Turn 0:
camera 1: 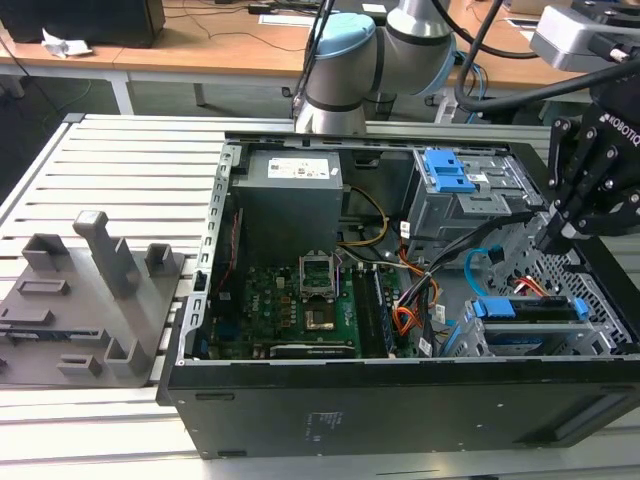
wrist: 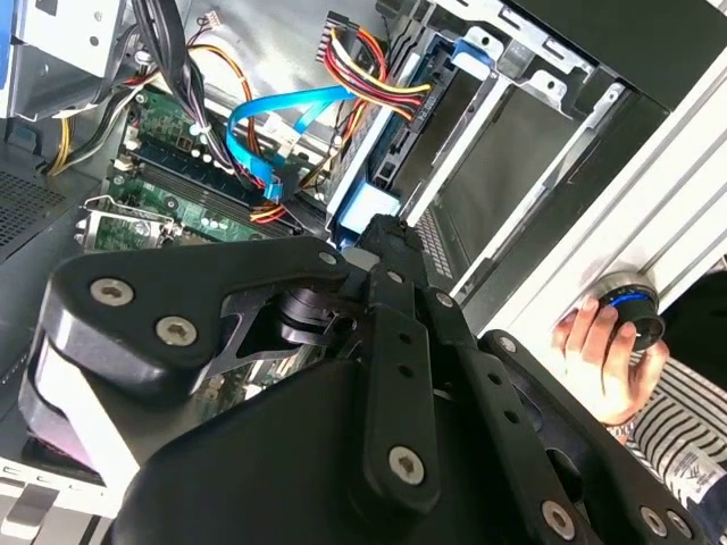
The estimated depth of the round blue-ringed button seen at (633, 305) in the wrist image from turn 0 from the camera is 42 centimeters.
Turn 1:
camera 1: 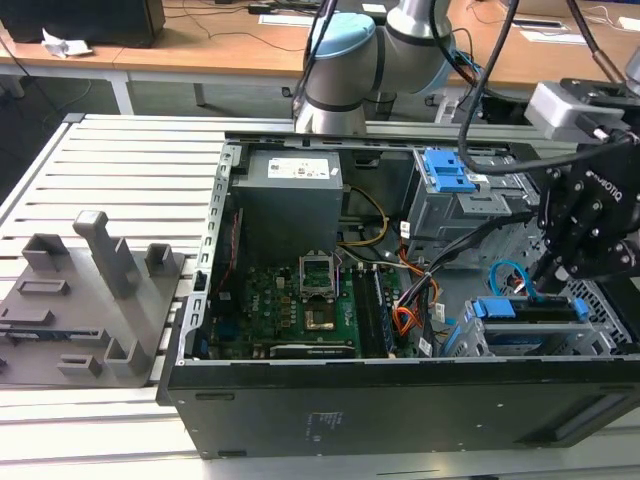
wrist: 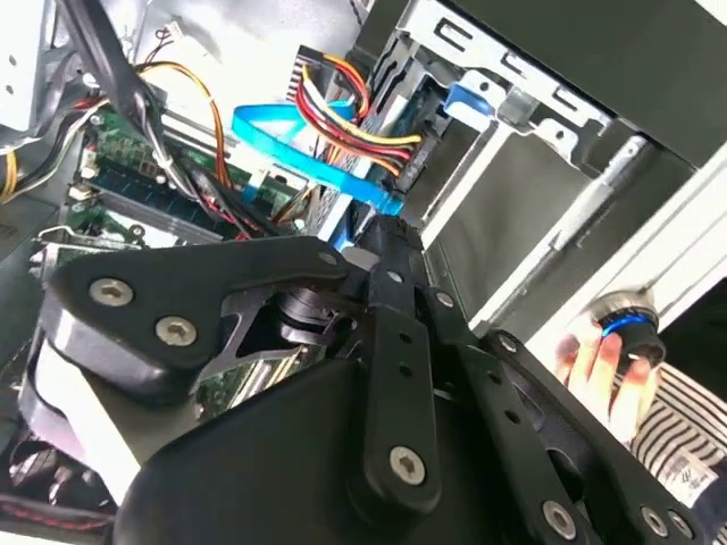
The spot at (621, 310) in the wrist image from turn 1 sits 41 centimeters from the camera.
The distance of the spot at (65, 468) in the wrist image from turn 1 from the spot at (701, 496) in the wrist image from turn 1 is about 72 centimeters.
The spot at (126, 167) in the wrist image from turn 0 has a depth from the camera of 34 centimeters.
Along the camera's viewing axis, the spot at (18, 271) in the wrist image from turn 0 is 29 centimeters out.
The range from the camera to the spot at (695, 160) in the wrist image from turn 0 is 38 centimeters.
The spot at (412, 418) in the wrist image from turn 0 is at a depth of 7 centimeters.
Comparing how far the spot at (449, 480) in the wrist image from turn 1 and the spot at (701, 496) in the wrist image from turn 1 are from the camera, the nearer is the spot at (449, 480) in the wrist image from turn 1.
